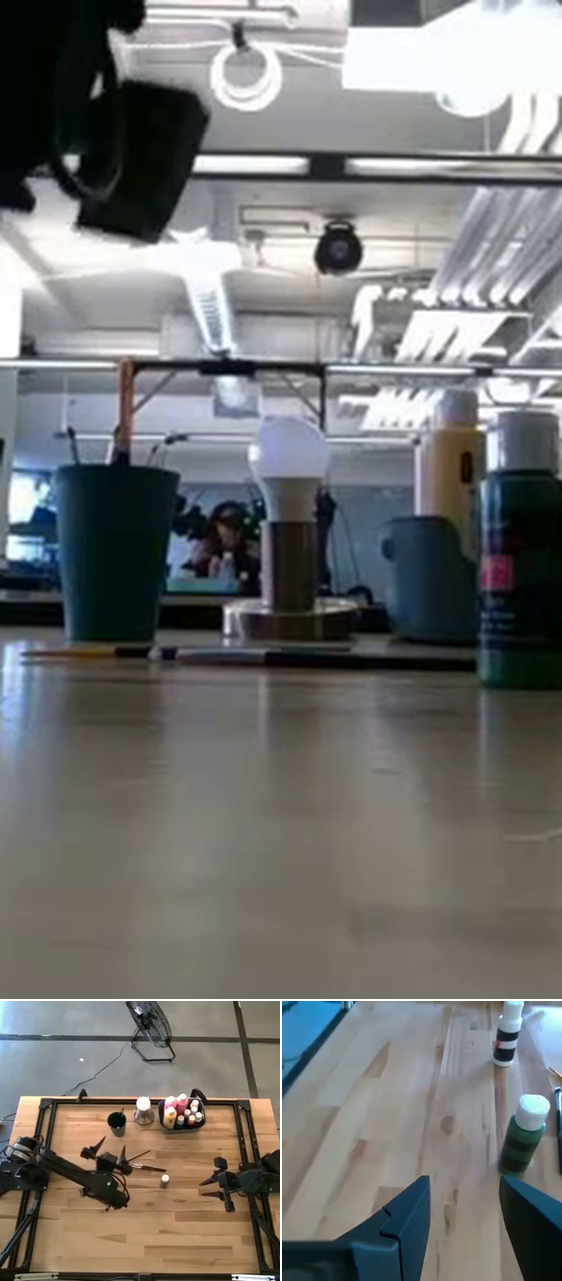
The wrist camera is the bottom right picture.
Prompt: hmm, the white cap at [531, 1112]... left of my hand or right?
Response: Right, that's it.

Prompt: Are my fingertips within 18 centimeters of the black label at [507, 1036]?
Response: no

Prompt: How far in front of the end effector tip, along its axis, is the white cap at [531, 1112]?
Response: 11.4 centimeters forward.

